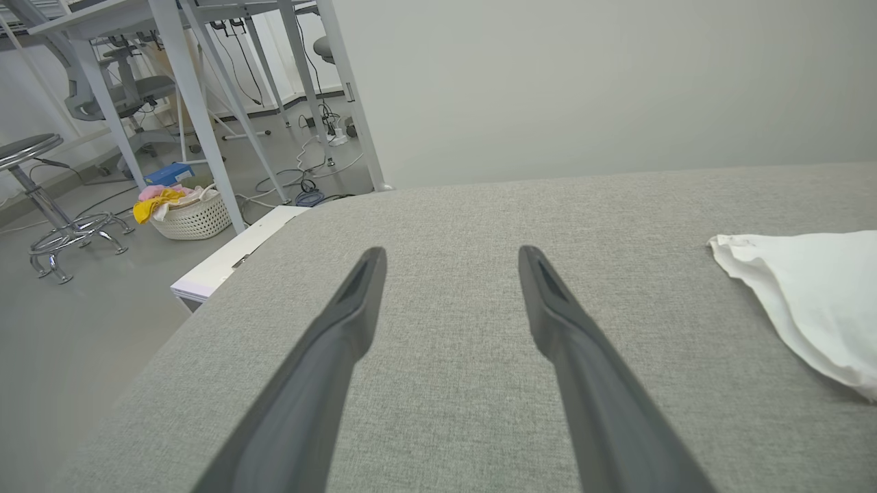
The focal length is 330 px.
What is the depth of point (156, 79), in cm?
201.5
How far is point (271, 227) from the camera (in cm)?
82.5
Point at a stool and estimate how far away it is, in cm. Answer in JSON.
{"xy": [74, 231], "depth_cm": 124.0}
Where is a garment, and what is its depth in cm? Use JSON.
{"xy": [172, 196], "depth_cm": 122.0}
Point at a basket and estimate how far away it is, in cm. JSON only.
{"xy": [196, 220], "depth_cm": 115.0}
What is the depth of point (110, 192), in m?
1.99
